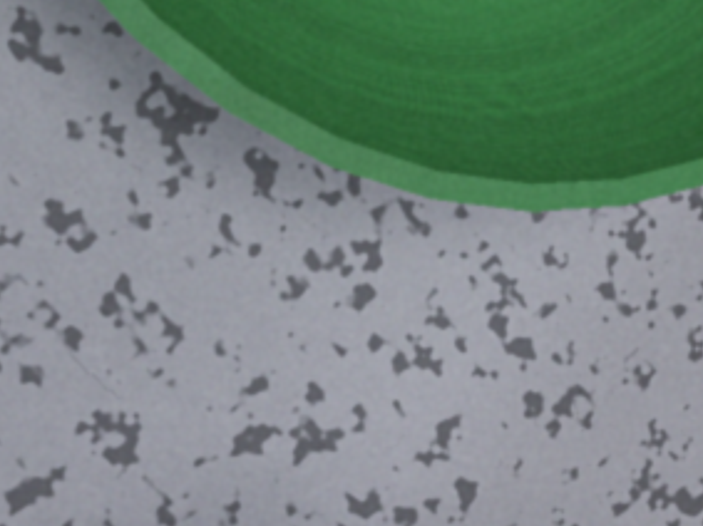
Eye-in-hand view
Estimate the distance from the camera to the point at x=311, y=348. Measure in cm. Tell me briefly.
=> Close to 17.7 cm.
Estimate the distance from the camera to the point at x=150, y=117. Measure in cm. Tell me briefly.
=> Close to 16.8 cm.
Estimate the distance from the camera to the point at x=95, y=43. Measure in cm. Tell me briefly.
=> Close to 16.6 cm.
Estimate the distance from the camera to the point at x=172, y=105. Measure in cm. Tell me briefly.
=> Close to 16.9 cm.
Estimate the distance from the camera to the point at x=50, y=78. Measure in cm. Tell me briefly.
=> Close to 16.5 cm.
